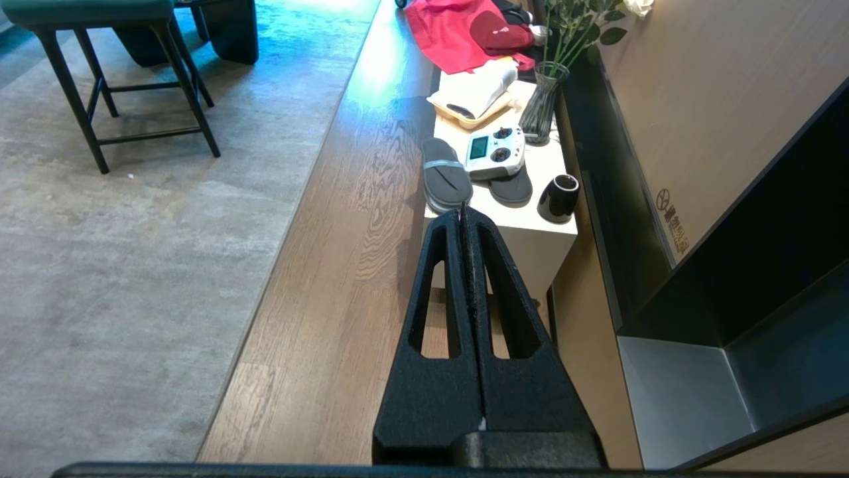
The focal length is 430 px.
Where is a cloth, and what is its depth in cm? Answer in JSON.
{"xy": [502, 38], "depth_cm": 156.9}
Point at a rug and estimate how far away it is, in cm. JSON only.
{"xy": [140, 246], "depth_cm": 139.9}
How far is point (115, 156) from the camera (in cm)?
166.3
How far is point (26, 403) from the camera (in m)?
1.065
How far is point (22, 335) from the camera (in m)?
1.176
